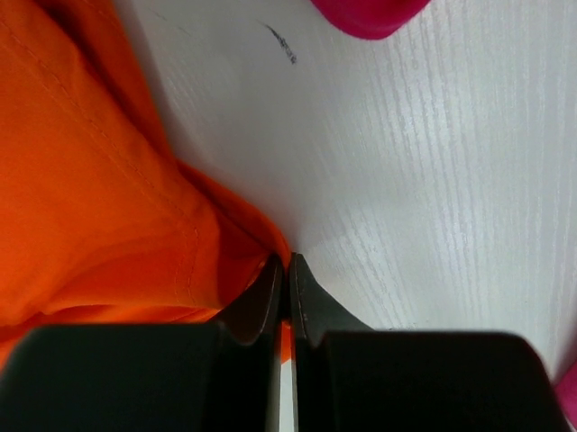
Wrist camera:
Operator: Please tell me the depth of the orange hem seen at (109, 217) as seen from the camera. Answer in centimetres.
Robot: 14.0 cm
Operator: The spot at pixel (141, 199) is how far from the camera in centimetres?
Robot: 13.3 cm
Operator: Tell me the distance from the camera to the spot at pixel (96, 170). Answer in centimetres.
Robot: 12.7 cm
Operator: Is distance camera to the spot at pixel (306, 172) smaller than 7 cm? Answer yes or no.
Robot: No
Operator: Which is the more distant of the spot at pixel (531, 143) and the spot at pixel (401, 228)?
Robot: The spot at pixel (401, 228)
